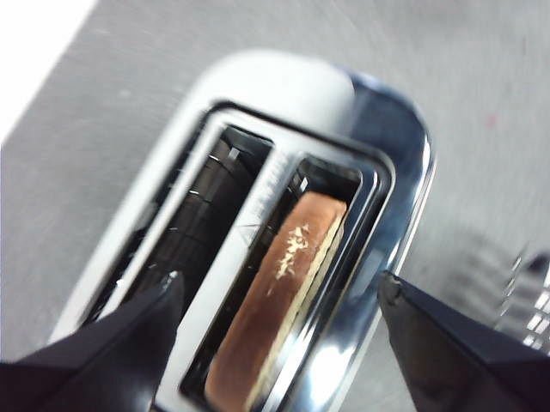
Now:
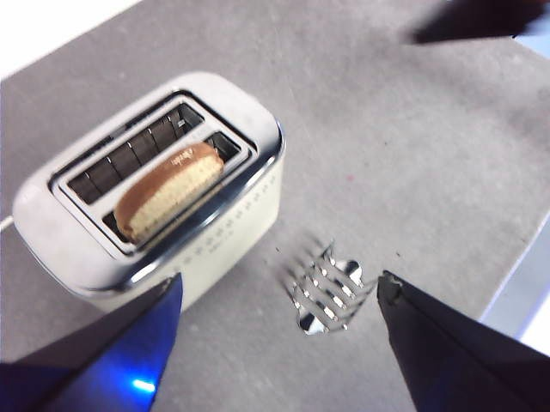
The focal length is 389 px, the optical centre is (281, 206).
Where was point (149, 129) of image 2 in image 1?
[192, 190]
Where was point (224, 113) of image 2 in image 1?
[302, 118]
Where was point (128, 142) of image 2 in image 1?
[170, 227]
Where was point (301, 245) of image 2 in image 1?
[457, 253]
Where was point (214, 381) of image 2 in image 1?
out of view
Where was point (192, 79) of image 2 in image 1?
[224, 78]
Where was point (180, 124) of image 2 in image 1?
[232, 155]
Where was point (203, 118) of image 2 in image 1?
[270, 141]
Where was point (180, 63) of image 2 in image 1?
[189, 46]
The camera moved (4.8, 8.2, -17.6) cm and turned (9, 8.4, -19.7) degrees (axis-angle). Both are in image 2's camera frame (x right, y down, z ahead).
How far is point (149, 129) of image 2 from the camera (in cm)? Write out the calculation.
In image 1: (192, 190)
Lens distortion: small
Corrected for the turn = (192, 190) rotated by (-9, -8.4, 19.7) degrees = (131, 210)
Parallax in y = 210 - 129 = 81 px
Pixels from centre = 210 - 206 = 4 px
Depth = (focal length * move down - pixels from centre * move ahead) / parallax = (389 * 8.2 - 4 * (-17.6)) / 81 = (3189.8 - (-70.4)) / 81 = 3260.2 / 81 = 40.2 cm
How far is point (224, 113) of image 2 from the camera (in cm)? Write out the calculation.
In image 1: (302, 118)
Lens distortion: small
Corrected for the turn = (302, 118) rotated by (-9, -8.4, 19.7) degrees = (264, 182)
Parallax in y = 182 - 113 = 69 px
Pixels from centre = 182 - 206 = -24 px
Depth = (focal length * move down - pixels from centre * move ahead) / parallax = (389 * 8.2 - (-24) * (-17.6)) / 69 = (3189.8 - 422.4) / 69 = 2767.4 / 69 = 40.1 cm
